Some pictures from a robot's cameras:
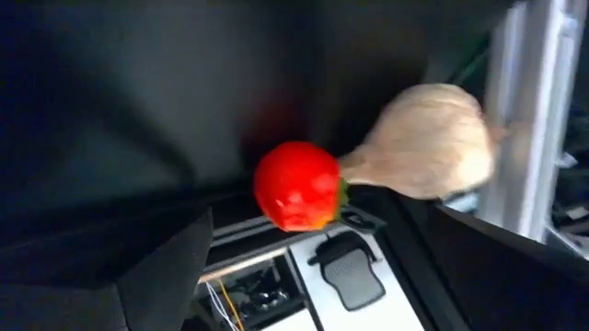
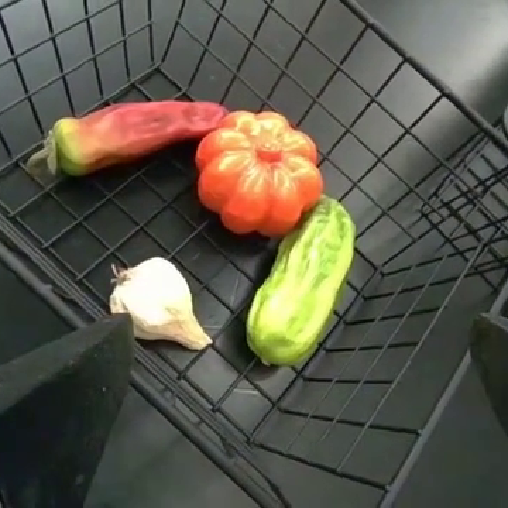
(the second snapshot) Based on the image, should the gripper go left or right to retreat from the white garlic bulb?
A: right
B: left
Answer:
A
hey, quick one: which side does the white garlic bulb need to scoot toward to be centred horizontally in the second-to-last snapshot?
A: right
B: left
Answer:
B
